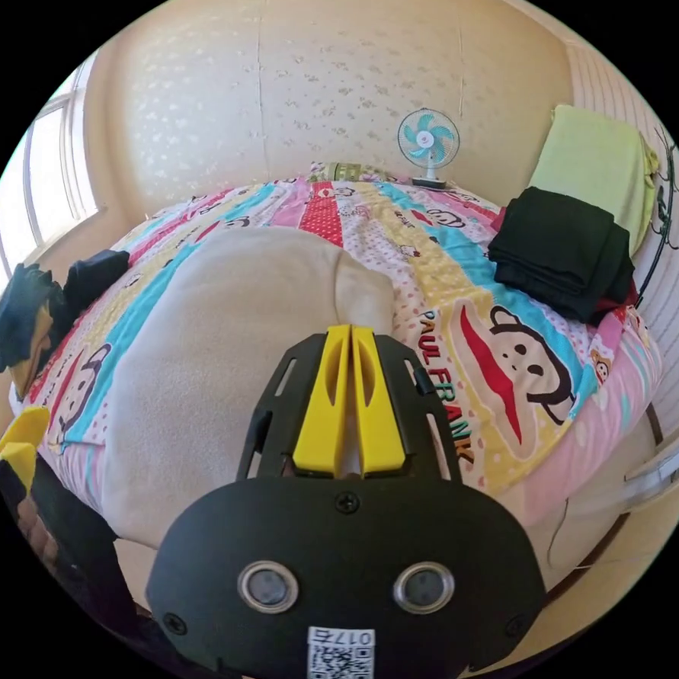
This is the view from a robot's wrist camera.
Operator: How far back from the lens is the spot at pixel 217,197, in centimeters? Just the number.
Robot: 107.7
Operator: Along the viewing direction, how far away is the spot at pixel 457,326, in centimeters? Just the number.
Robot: 24.3
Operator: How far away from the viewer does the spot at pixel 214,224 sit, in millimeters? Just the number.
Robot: 609
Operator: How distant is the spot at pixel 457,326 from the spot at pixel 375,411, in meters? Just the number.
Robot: 0.220
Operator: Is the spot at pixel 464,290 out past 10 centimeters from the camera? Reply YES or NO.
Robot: YES
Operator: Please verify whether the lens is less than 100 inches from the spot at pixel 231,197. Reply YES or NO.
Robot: YES
